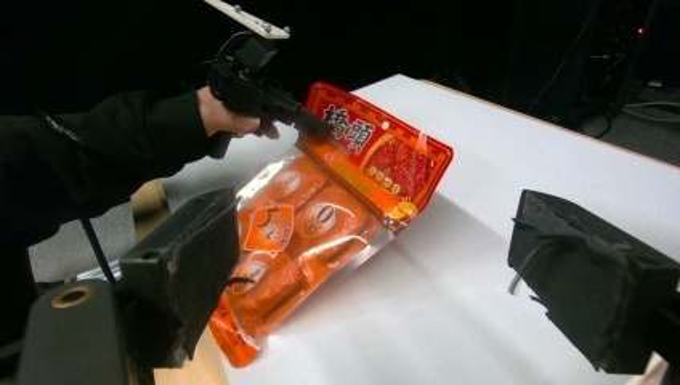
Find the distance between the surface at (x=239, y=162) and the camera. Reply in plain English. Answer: Looking through the camera, the surface at (x=239, y=162) is about 526 mm away.
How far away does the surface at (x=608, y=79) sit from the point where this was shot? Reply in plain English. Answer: In camera coordinates, the surface at (x=608, y=79) has a depth of 1524 mm.
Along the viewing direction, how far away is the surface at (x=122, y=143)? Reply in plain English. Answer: Relative to the camera, the surface at (x=122, y=143) sits at a depth of 360 mm.
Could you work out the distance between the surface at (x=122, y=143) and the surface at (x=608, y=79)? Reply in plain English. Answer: The distance separating the surface at (x=122, y=143) and the surface at (x=608, y=79) is roughly 1884 mm.
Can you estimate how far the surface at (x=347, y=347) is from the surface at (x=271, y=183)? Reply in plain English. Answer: distance from the surface at (x=271, y=183) to the surface at (x=347, y=347) is roughly 183 mm
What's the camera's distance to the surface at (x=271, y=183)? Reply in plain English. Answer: The depth at the surface at (x=271, y=183) is 375 mm.
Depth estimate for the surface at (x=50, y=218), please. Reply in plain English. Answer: The surface at (x=50, y=218) has a depth from the camera of 376 mm.
